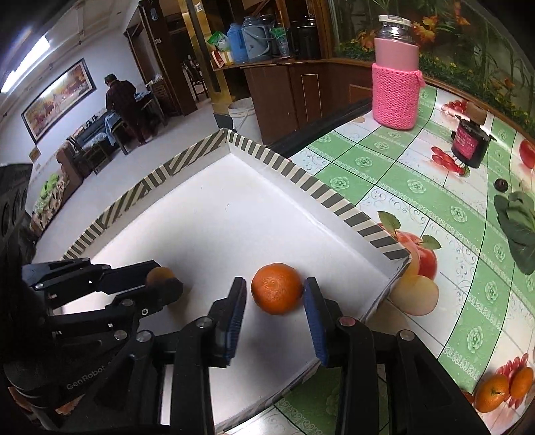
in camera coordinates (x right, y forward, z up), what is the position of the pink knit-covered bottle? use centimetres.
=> [17.3, 18.7, 20.6]
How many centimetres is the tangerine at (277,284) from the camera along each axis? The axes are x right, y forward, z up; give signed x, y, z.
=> [0.3, 11.8, -3.2]
